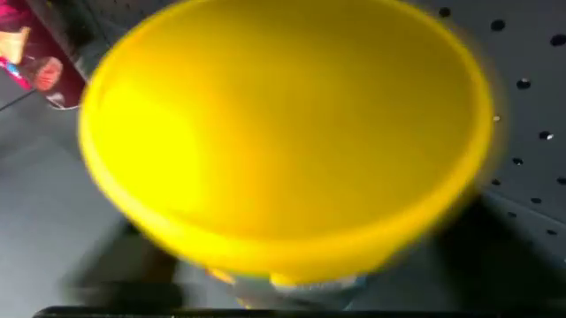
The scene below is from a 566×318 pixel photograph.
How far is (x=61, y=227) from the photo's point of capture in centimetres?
26.2

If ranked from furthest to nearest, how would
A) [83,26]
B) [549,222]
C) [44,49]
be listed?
[83,26] > [44,49] > [549,222]

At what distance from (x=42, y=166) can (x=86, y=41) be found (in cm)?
22.2

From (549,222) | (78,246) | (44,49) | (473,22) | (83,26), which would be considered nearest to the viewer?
(473,22)

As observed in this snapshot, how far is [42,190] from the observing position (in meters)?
0.29

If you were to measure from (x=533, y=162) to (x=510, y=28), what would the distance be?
0.09 m

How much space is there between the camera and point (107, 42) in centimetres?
42.2

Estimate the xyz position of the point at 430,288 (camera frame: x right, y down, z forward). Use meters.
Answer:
(0.112, 0.098, 0.225)

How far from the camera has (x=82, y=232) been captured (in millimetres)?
259

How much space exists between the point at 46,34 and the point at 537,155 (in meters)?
0.43

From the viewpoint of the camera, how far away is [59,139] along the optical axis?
0.33 m

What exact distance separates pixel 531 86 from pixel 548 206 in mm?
92

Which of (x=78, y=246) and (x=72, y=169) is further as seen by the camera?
(x=72, y=169)

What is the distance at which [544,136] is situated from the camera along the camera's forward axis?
176mm

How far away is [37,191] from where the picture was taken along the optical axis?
11.28 inches

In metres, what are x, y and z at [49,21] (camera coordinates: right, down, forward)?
(-0.239, -0.143, 0.293)

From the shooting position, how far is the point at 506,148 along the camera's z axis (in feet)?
0.63

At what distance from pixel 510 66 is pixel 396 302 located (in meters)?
0.17

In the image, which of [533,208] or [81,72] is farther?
[81,72]

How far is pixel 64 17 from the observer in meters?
0.41

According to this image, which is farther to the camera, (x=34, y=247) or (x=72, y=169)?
(x=72, y=169)

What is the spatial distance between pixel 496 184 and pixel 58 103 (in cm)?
45.4

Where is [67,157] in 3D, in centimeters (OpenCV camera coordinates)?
(-23.4, -0.5, 31.2)
